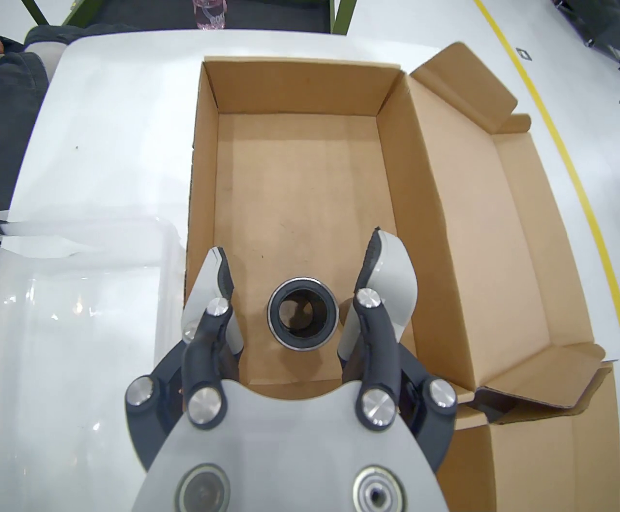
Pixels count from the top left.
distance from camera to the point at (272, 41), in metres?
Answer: 0.326 m.
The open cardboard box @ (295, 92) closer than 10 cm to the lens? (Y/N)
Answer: N.
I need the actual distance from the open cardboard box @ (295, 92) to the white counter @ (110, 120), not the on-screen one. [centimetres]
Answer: 22.9 cm.
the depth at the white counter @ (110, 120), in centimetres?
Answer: 27.0 cm.
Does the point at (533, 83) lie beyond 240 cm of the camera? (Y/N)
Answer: N.
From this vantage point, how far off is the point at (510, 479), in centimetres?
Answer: 15.6 cm.
